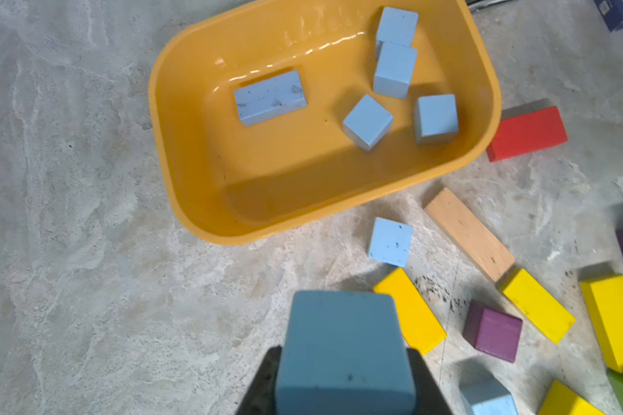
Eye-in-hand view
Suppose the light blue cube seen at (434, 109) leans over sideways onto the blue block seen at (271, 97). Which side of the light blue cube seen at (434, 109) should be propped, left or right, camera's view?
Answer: left
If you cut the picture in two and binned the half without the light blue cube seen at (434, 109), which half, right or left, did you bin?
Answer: left
